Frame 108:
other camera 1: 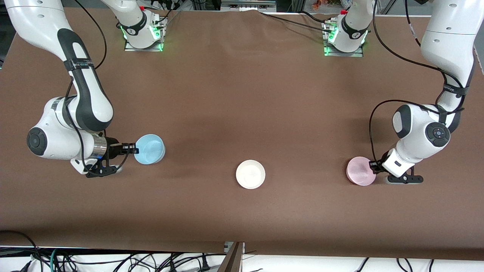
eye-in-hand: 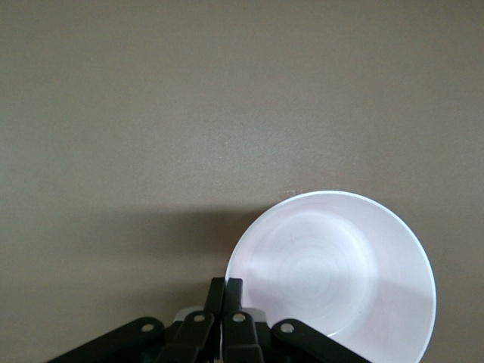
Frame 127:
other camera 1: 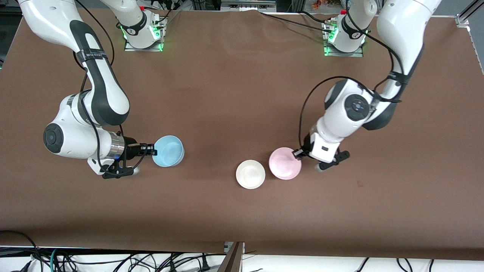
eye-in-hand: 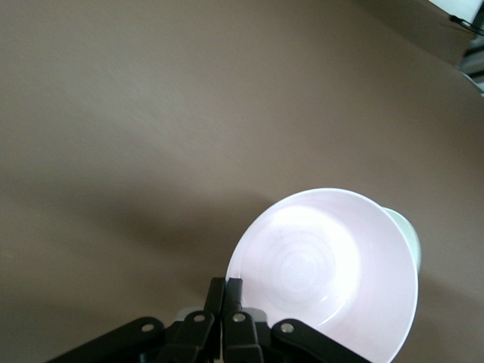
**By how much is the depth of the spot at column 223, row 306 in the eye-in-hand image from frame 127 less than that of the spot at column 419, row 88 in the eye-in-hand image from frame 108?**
7 centimetres.

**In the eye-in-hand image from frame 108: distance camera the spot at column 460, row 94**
20 centimetres.

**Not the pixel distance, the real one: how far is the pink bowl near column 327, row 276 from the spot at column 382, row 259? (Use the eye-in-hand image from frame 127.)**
4 centimetres.

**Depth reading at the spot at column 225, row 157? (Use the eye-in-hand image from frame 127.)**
30 centimetres.

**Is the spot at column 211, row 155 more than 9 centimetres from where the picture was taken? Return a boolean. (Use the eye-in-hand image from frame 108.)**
True

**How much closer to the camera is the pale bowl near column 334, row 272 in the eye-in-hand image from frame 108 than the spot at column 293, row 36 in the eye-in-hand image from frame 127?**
11 centimetres.

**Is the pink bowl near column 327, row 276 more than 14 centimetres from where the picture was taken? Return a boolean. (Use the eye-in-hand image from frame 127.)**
True

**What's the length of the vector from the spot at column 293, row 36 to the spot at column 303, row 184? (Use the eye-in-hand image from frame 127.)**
16 centimetres.

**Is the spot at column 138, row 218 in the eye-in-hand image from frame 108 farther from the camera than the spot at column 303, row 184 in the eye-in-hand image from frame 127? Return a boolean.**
False

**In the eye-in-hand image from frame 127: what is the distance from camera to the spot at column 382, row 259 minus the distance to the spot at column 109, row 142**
-9 centimetres.

